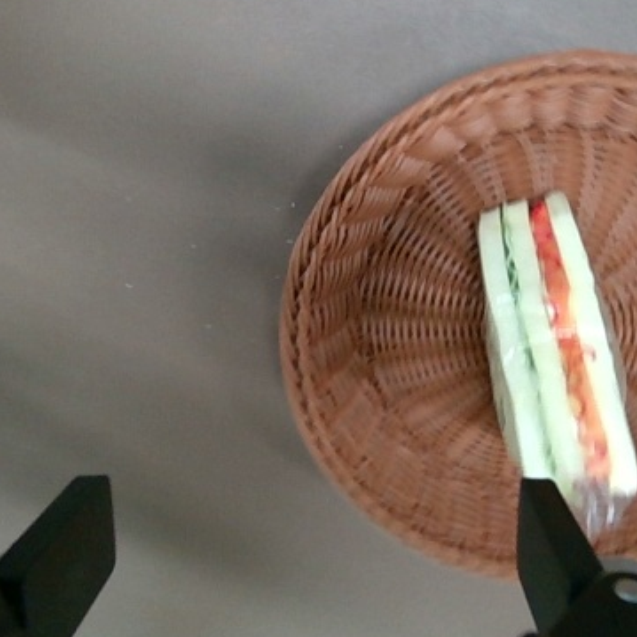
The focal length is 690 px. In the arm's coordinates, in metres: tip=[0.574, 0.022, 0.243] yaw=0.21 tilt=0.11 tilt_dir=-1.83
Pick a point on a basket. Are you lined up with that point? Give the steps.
Basket: at (385, 238)
Going straight down, the gripper lands at: (368, 253)
Gap right in the image ≈ 0.010 m
Gap up in the image ≈ 0.007 m
Image right, in the arm's axes = (cos(yaw), sin(yaw)) = (cos(0.21), sin(0.21)) = (0.978, 0.208)
Image up, in the arm's axes = (-sin(yaw), cos(yaw)) = (-0.208, 0.978)
Move = gap right × image right + gap up × image up = 0.010 × (0.978, 0.208) + 0.007 × (-0.208, 0.978) = (0.008, 0.009) m
New position = tip + move = (0.574, 0.022) + (0.008, 0.009) = (0.582, 0.031) m
Length of the move = √(0.008² + 0.009²) = 0.012 m
Lined up (within 0.02 m)? 0.012 < 0.02, so yes
